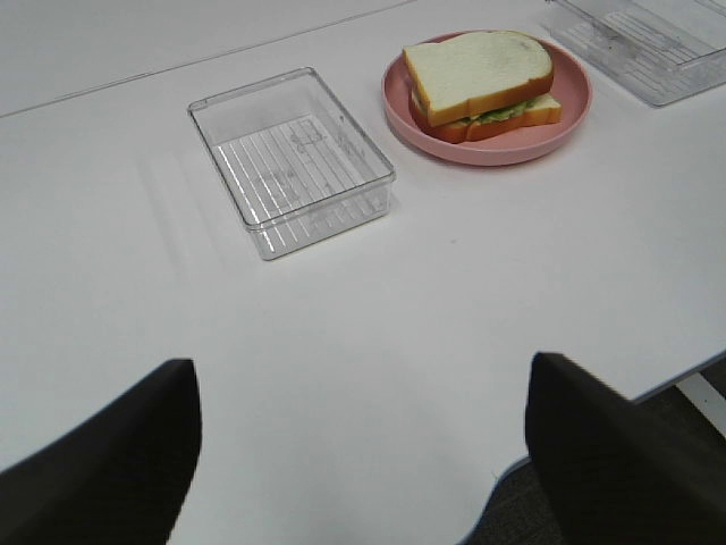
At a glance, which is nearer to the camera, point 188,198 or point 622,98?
point 188,198

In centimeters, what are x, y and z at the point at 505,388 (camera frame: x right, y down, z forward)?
(9.9, 9.7, 38.6)

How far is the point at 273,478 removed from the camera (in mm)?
354

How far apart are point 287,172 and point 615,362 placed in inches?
12.97

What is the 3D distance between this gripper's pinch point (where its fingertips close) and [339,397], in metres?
0.276

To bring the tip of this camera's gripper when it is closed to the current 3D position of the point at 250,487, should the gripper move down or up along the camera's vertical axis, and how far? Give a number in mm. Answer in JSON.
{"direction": "down", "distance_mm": 118}

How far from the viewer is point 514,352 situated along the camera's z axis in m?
0.404

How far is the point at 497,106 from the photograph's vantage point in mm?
535

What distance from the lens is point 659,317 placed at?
0.417 metres

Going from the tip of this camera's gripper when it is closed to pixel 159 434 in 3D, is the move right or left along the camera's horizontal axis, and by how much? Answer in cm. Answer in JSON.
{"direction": "left", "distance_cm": 3.5}

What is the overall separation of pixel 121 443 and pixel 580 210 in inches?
18.54

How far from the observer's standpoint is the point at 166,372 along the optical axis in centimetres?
10.7

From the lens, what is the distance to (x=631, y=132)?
55.8cm

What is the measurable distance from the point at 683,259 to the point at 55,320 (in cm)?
50.0

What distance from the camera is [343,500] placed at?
0.343 m

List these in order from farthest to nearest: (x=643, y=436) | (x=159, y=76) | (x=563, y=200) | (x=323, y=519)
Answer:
(x=159, y=76) → (x=563, y=200) → (x=323, y=519) → (x=643, y=436)

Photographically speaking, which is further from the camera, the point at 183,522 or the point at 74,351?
the point at 74,351

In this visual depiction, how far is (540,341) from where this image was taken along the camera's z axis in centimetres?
40.9

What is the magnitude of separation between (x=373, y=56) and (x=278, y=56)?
0.116 m

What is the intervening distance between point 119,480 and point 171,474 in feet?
0.070

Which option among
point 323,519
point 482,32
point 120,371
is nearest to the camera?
point 323,519

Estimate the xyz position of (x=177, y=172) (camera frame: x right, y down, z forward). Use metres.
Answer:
(-0.181, -0.075, 0.553)

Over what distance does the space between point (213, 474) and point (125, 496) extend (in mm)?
298

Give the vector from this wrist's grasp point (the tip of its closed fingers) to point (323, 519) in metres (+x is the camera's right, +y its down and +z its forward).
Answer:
(-0.022, 0.130, 0.216)

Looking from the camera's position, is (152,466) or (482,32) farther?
(482,32)

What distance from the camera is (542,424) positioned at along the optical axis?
4.39 inches

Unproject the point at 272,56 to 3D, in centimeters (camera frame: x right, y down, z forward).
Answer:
(-10.7, -23.3, 68.5)
